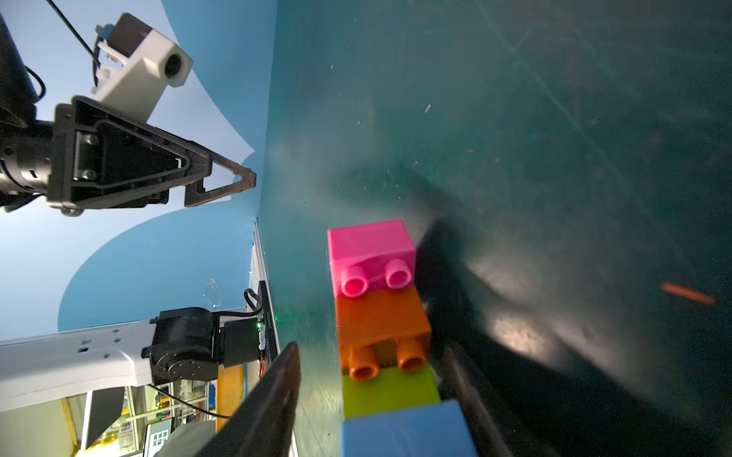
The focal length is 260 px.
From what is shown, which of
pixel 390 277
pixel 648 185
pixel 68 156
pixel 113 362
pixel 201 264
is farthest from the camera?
pixel 201 264

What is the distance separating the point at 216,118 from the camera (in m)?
0.510

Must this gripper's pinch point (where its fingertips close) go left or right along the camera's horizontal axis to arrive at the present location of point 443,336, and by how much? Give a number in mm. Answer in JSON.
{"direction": "right", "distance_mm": 25}

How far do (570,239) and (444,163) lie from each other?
4.7cm

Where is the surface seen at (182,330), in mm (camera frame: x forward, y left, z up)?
(362, 257, -144)

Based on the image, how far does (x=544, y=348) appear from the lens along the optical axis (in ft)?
0.222

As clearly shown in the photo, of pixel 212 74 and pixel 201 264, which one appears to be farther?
pixel 201 264

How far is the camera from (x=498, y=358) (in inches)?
3.09

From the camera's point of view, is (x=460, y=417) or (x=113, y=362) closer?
(x=460, y=417)

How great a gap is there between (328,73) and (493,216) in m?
0.170

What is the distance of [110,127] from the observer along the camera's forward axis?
17.6 cm

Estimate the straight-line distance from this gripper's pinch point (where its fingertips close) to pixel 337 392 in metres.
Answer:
0.101

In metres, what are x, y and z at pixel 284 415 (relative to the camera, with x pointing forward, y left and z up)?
(0.077, 0.024, -0.054)

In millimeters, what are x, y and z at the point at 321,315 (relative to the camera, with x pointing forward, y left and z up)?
(206, 34, -70)

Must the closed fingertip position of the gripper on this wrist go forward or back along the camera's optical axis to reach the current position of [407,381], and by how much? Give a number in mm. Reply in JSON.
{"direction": "back", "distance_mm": 18}

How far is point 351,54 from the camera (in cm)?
16.4

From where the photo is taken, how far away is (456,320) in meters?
0.092

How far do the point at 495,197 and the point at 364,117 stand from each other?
9.4 cm

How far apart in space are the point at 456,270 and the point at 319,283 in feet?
0.460

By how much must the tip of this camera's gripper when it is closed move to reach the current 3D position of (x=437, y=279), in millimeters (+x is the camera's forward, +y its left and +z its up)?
(6, -24, 30)

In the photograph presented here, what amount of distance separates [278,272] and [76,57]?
45.9 cm

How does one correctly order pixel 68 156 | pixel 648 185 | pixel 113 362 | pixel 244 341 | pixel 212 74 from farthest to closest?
1. pixel 212 74
2. pixel 244 341
3. pixel 113 362
4. pixel 68 156
5. pixel 648 185

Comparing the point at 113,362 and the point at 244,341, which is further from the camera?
the point at 244,341

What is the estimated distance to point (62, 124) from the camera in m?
0.159

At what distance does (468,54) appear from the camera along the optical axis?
89mm

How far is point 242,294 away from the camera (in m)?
0.783

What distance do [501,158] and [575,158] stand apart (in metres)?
0.019
